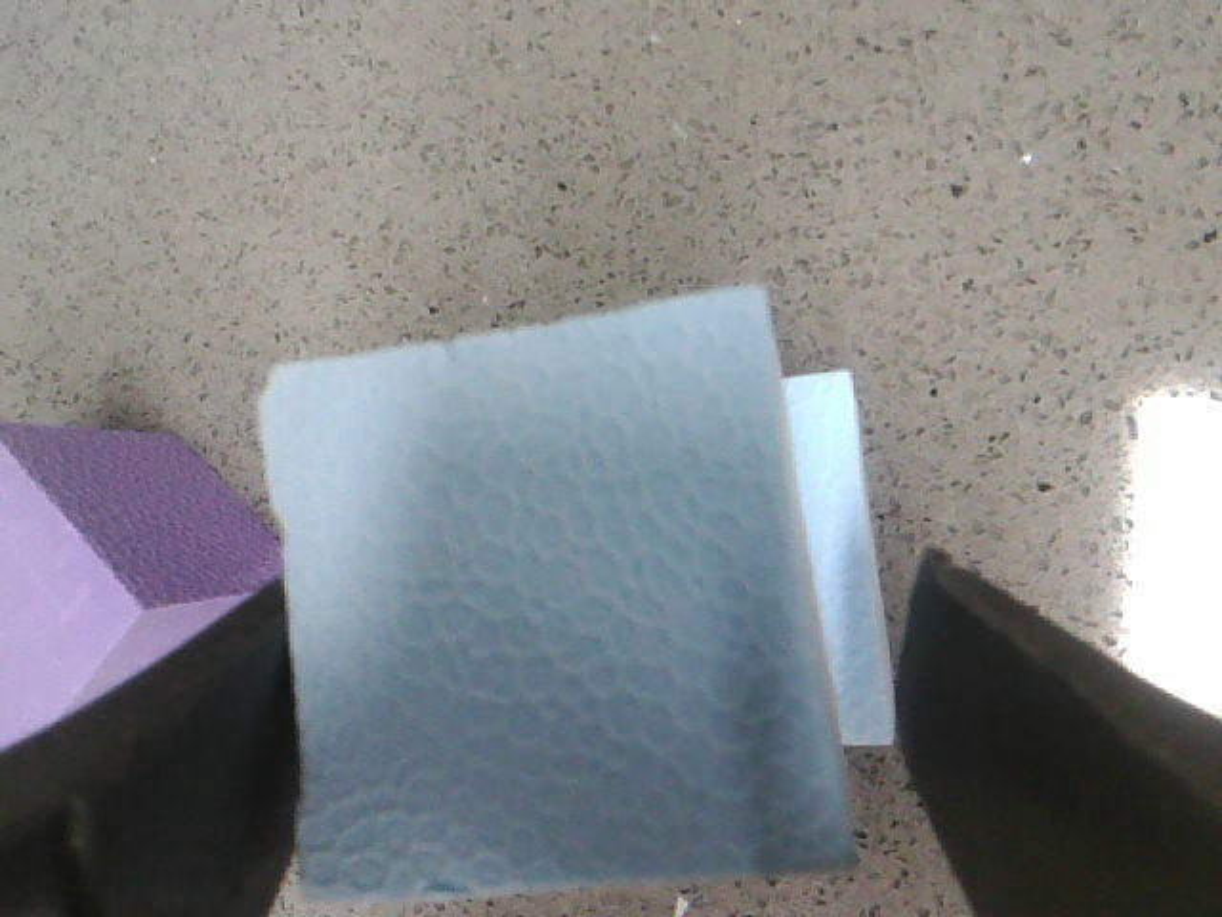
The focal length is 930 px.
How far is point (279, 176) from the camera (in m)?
0.260
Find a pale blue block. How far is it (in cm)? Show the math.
Position in the image: (562, 677)
Opposite edges: (291, 639), (810, 575)
Span in pixels = sqrt((810 - 291)^2 + (639 - 575)^2) = 523 px
Physical span ≈ 5.6 cm
Distance = focal length * physical span / span in pixels = 930 * 5.6 / 523 = 10.0 cm
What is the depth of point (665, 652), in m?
0.094
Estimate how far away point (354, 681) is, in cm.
10.0
